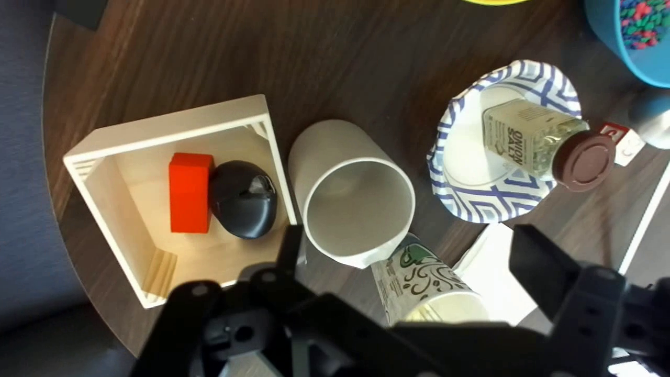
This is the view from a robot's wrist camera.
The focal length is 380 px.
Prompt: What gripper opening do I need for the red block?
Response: Approximately 2.9 centimeters

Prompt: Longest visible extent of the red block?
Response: Approximately 6.3 centimeters

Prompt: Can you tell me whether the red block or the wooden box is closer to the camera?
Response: The wooden box

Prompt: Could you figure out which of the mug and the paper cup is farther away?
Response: The paper cup

